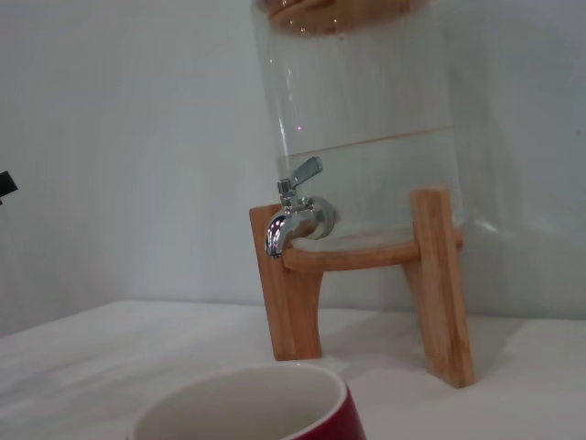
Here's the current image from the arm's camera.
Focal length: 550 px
Could you check if pixel column 347, row 54 is closer to the camera than 19 centimeters? (yes/no) -> no
Is pixel column 130, row 282 in front of the faucet, as seen from the camera? (yes/no)
If it isn't there, say 'n/a'. -> no
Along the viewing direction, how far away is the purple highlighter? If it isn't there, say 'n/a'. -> n/a
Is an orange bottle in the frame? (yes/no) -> no
